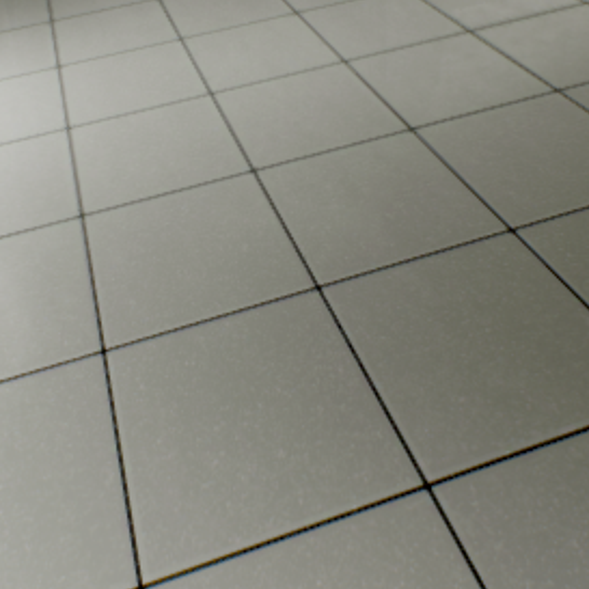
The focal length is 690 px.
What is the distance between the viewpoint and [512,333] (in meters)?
1.52

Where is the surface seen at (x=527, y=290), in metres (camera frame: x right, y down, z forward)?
(0.50, -0.03, 1.60)

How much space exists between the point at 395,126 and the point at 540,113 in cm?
43

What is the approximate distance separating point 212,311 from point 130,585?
0.58 meters

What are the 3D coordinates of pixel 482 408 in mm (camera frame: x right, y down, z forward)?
(342, 192, 1404)

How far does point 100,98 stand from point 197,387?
4.35 ft

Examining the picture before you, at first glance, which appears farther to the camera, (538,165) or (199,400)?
(538,165)

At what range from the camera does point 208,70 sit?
7.94 feet

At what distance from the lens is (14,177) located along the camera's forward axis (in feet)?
6.62

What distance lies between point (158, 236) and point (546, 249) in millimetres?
947

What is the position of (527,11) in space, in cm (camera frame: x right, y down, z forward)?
(89, -109, 257)

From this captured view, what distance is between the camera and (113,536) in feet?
4.16

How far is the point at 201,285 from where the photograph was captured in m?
1.66

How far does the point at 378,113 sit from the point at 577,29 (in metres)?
0.90

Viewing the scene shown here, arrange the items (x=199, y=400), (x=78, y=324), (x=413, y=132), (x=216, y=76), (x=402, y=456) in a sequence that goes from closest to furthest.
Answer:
(x=402, y=456)
(x=199, y=400)
(x=78, y=324)
(x=413, y=132)
(x=216, y=76)

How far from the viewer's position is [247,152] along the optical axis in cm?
204

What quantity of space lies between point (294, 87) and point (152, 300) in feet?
3.37

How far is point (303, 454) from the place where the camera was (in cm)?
136

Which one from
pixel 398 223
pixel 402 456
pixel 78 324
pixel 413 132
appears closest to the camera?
pixel 402 456

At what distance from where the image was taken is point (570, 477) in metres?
1.31

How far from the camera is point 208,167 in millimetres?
1993

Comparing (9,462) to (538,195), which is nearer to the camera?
(9,462)

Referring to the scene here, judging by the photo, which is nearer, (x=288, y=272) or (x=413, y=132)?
(x=288, y=272)
